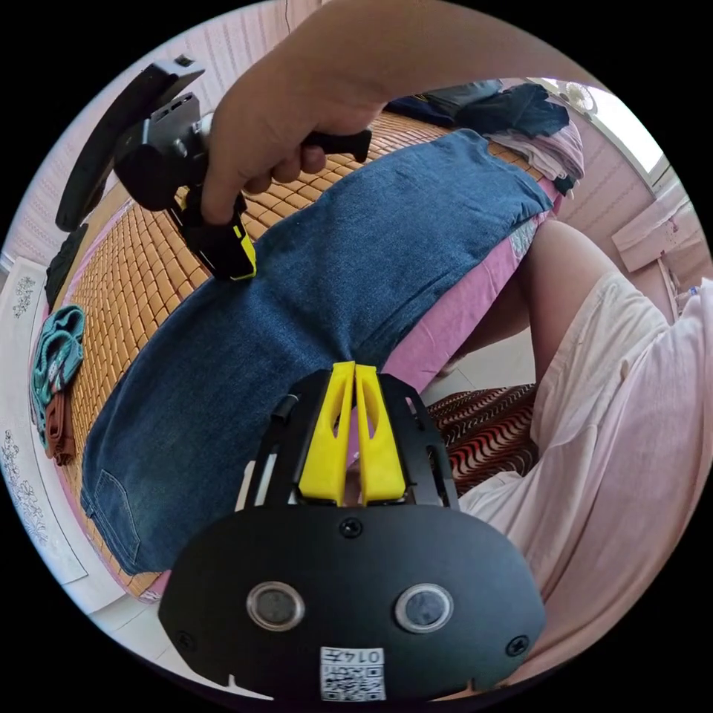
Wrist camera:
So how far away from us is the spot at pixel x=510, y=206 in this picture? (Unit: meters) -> 0.25 meters.
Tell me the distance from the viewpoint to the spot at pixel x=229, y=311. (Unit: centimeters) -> 18 centimeters.
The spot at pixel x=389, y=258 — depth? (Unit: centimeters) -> 20 centimeters.
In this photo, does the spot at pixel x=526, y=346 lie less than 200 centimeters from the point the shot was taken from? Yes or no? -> Yes.
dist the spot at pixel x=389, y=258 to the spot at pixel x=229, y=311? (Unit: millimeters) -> 174 millimeters.
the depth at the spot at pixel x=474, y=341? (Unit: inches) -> 22 inches.
